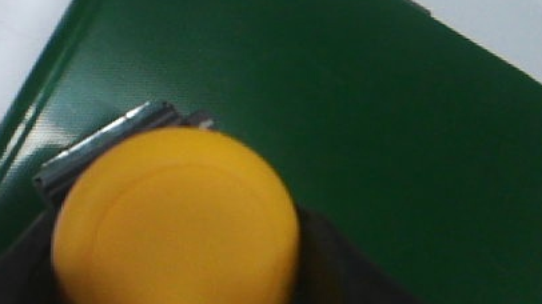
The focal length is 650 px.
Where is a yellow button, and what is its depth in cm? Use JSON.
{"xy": [175, 238], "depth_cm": 10.3}
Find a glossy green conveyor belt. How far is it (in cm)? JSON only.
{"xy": [454, 168], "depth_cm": 23.0}
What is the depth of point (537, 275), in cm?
23.3
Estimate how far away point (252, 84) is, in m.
0.217
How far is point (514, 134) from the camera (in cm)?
23.6
